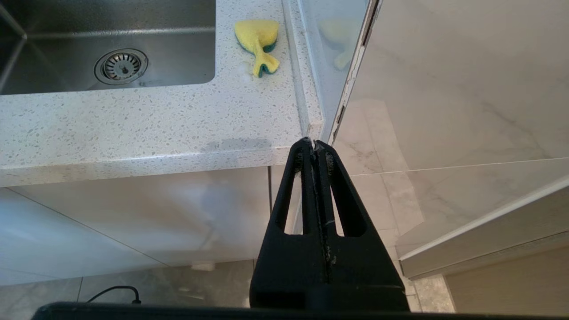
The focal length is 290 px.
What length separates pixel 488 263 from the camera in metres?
0.783

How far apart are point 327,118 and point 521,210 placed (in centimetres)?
55.9

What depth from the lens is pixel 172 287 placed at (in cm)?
98.6

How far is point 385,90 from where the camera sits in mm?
213

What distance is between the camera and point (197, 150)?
29.4 centimetres

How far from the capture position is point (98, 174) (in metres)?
0.297

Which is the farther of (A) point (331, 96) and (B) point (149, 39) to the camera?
(B) point (149, 39)

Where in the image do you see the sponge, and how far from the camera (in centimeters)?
(257, 42), 34.3 centimeters

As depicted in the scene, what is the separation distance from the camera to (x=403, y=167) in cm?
34.5

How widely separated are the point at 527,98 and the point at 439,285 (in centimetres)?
101.8

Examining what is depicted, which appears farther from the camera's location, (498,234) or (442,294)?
(442,294)

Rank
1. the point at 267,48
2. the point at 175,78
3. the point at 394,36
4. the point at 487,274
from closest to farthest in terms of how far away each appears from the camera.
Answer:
the point at 394,36
the point at 267,48
the point at 175,78
the point at 487,274

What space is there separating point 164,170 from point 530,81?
0.338m

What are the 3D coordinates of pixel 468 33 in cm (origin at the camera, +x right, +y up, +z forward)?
(11.1, 7.8, 17.3)

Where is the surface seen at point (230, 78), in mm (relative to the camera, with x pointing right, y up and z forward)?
(-68, 100, 343)

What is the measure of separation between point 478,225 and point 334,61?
0.670 m

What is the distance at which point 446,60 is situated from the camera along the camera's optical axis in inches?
7.50

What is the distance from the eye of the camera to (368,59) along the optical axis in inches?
7.24
